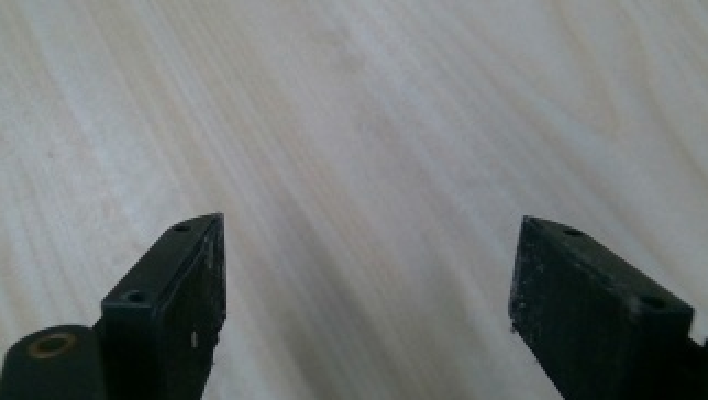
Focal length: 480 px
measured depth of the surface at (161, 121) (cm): 14
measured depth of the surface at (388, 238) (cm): 13
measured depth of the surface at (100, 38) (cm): 15
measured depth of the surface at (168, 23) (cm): 15
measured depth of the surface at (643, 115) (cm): 14
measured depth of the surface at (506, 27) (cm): 15
